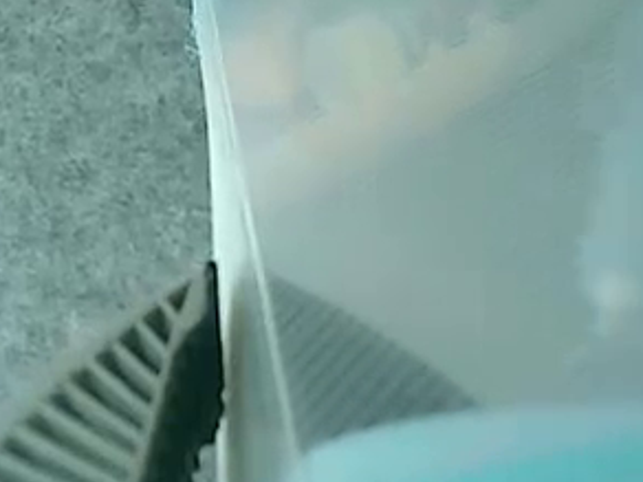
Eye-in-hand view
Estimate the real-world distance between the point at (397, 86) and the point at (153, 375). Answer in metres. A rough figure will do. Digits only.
0.13

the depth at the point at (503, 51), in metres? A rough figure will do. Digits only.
0.23

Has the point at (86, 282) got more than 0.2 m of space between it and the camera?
Yes

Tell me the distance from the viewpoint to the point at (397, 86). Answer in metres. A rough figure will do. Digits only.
0.23

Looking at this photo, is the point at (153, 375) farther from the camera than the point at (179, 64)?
No

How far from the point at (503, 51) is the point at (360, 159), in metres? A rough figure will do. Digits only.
0.05

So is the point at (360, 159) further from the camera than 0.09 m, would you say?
Yes

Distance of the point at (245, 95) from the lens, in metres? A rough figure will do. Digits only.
0.23

